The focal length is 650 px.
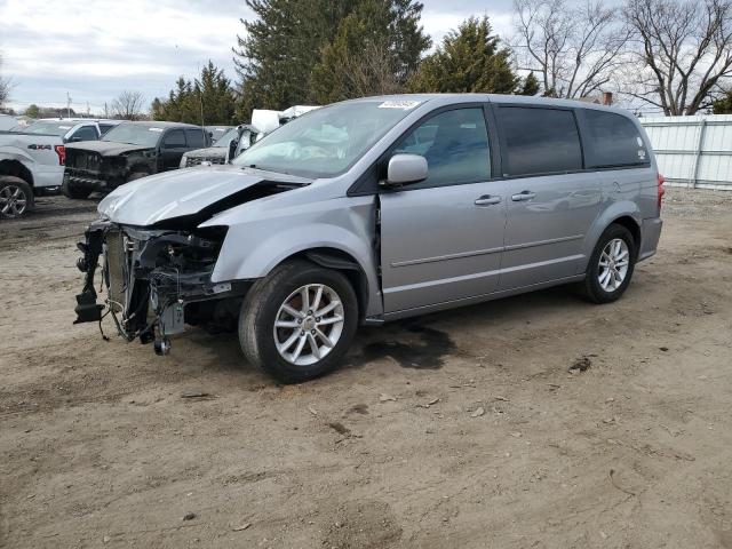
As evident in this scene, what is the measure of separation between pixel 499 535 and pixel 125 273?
111 inches

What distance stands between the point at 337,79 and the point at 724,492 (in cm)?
2866

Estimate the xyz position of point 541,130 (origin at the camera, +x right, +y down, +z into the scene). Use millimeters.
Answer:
(1492, -1220, 5496)

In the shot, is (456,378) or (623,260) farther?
(623,260)

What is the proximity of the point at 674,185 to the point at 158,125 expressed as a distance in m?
15.4

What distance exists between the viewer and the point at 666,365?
189 inches

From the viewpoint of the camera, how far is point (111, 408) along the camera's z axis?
3805 mm

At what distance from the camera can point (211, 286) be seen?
3.82m

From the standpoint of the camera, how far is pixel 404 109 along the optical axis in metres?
4.75

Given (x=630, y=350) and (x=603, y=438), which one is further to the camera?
(x=630, y=350)

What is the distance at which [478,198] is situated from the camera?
4.86m

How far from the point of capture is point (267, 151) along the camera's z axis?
17.0 ft

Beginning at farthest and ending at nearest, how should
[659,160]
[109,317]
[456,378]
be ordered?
[659,160], [109,317], [456,378]

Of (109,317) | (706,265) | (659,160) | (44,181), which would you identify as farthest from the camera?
(659,160)

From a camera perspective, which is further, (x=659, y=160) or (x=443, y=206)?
(x=659, y=160)

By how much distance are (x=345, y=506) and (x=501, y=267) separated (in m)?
2.78

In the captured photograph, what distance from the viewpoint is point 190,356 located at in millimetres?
4625

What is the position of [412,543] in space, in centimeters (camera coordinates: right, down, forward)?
(19, 111, 267)

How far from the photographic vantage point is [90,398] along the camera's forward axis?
3934 mm

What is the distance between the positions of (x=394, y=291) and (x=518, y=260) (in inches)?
51.4

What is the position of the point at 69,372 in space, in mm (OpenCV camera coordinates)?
(-1979, 652, 4312)

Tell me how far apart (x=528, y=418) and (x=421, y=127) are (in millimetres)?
2143

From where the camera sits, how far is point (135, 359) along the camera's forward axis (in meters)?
4.54
